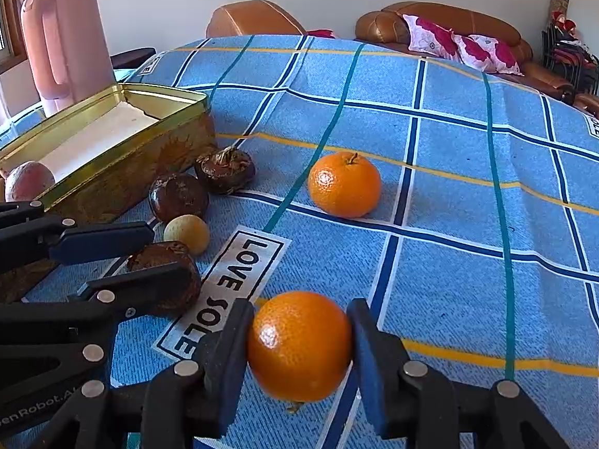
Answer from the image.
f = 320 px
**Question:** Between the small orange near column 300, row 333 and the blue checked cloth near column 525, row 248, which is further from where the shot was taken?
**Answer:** the blue checked cloth

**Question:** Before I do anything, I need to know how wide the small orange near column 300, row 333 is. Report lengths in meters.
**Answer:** ~0.033 meters

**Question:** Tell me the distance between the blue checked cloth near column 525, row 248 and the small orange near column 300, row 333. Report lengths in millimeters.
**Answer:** ~174 millimeters

